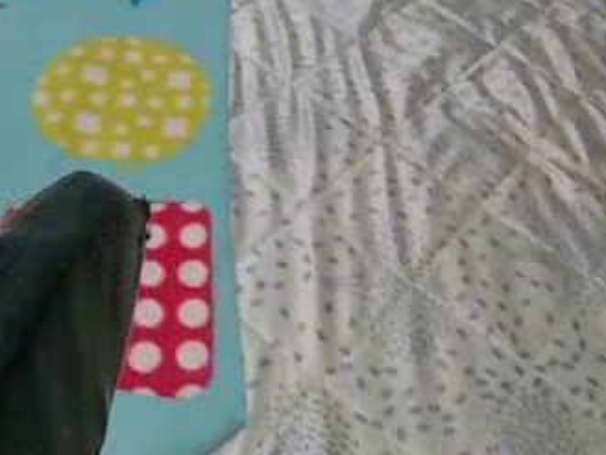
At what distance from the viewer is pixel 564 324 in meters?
0.52

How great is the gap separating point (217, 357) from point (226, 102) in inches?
8.63

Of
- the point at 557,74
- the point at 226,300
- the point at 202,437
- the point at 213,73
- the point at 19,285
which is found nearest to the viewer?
the point at 19,285

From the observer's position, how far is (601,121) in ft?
2.16

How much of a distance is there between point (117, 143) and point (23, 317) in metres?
0.49

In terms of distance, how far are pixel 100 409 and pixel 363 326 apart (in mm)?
410

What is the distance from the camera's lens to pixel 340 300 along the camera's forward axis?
500 millimetres

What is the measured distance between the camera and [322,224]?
0.54 meters

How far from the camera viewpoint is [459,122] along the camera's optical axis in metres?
0.63

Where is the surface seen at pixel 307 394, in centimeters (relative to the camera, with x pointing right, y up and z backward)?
(0.3, -9.9, -45.5)

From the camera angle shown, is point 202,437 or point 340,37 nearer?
point 202,437

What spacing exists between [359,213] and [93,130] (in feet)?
0.66

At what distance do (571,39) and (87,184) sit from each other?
28.36 inches

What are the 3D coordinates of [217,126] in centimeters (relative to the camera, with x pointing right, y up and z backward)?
(-6.5, 7.6, -57.1)

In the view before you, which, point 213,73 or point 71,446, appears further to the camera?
point 213,73

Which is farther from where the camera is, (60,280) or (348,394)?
(348,394)

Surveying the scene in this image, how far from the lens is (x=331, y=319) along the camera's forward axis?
490 mm

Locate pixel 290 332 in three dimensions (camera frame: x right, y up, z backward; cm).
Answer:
(-0.7, -6.5, -47.9)

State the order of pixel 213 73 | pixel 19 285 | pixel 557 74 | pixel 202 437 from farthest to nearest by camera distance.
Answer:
pixel 557 74 → pixel 213 73 → pixel 202 437 → pixel 19 285

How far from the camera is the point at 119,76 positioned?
0.58 meters

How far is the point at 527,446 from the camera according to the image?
459mm

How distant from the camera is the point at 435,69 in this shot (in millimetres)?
664

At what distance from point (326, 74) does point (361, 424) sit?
30.5 centimetres
